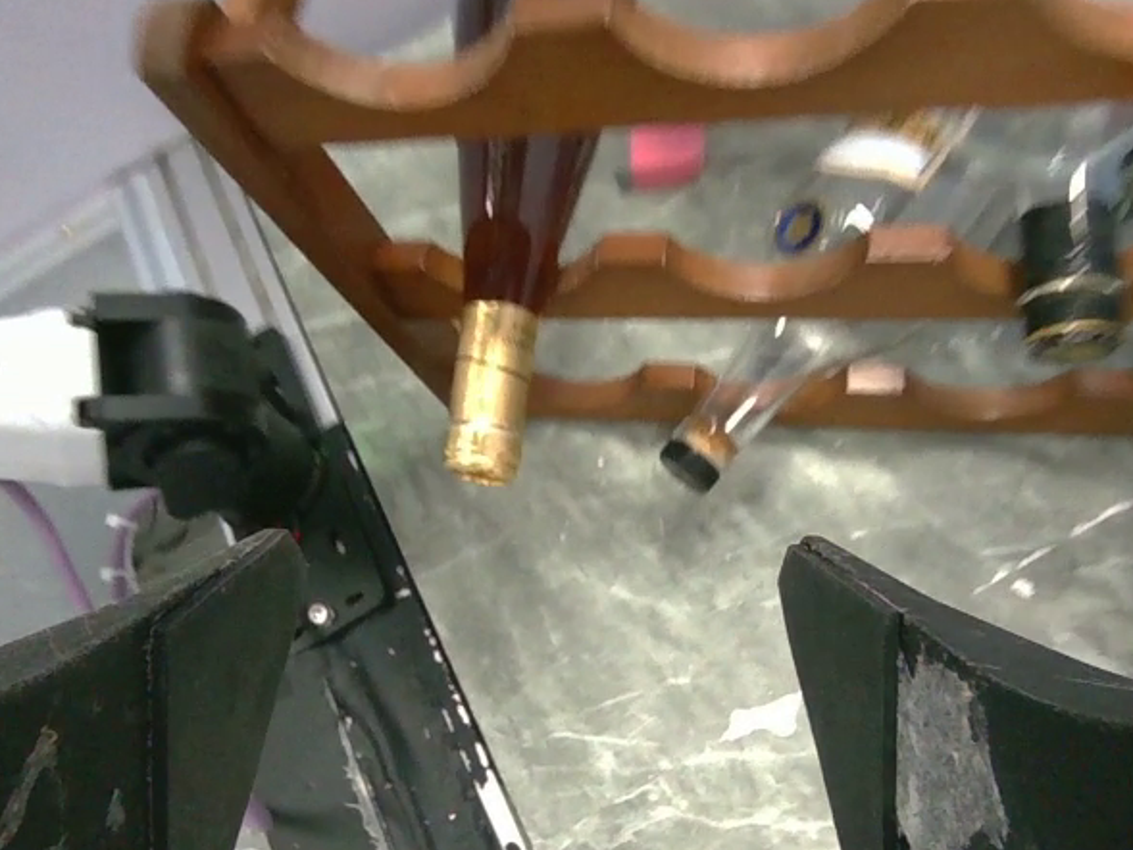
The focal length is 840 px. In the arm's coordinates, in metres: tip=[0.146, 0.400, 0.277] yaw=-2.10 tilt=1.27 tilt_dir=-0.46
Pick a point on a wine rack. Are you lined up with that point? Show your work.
Wine rack: at (272, 99)
Where the gripper would land if lowered straight down: (693, 702)
Error right in the image ≈ -0.088 m
Error up in the image ≈ 0.147 m
Image right, in the arm's axes = (cos(yaw), sin(yaw)) = (cos(-2.10), sin(-2.10)) = (-0.505, -0.863)
Image up, in the arm's axes = (-sin(yaw), cos(yaw)) = (0.863, -0.505)
Move = error right × image right + error up × image up = -0.088 × (-0.505, -0.863) + 0.147 × (0.863, -0.505) = (0.171, 0.002) m
Target = tip + move = (0.146, 0.400) + (0.171, 0.002) = (0.317, 0.402) m
Length of the move = √(0.171² + 0.002²) = 0.171 m
Lined up (within 0.02 m)? 0.171 ≥ 0.02, so no
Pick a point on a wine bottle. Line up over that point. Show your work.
Wine bottle: at (520, 172)
Where the gripper would land if lowered straight down: (693, 702)
Error right in the image ≈ -0.036 m
Error up in the image ≈ 0.173 m
Image right, in the arm's axes = (cos(yaw), sin(yaw)) = (cos(-2.10), sin(-2.10)) = (-0.505, -0.863)
Image up, in the arm's axes = (-sin(yaw), cos(yaw)) = (0.863, -0.505)
Move = error right × image right + error up × image up = -0.036 × (-0.505, -0.863) + 0.173 × (0.863, -0.505) = (0.167, -0.056) m
Target = tip + move = (0.146, 0.400) + (0.167, -0.056) = (0.313, 0.344) m
Length of the move = √(0.167² + (-0.056)²) = 0.176 m
Lined up to begin with (within 0.02 m)? 0.176 ≥ 0.02, so no
